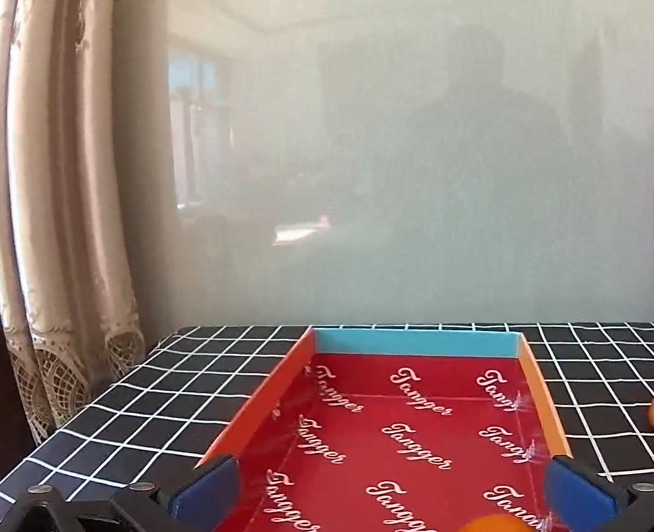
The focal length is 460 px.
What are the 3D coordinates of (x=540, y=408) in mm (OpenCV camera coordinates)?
(121, 79, 236)

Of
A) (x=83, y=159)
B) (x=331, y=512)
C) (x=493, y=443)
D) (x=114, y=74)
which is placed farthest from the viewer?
(x=114, y=74)

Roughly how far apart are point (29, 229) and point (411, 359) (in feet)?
1.670

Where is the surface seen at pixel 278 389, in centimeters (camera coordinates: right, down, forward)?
(-3.3, 8.0, 29.6)

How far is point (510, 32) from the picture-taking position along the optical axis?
0.499m

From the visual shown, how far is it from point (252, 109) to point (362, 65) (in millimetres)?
154

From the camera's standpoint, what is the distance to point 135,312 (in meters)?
0.641

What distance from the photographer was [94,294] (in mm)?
610

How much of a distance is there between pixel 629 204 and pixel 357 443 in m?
0.458

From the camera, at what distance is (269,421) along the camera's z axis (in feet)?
0.907

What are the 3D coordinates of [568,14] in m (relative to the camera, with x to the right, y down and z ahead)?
(0.287, -0.339, 0.474)

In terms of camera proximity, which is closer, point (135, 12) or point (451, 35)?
point (451, 35)

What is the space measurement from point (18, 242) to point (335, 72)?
0.463m

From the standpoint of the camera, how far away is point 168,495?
0.094m

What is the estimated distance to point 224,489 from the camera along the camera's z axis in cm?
11.7

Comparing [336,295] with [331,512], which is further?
[336,295]

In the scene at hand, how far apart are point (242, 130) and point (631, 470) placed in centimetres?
57.9

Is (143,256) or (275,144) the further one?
(143,256)

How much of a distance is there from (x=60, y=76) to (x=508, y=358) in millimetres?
663

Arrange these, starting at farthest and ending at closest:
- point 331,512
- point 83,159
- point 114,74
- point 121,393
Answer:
point 114,74
point 83,159
point 121,393
point 331,512

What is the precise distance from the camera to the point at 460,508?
223 mm

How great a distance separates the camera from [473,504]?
225 mm

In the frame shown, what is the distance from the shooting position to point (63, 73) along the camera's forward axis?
0.546m
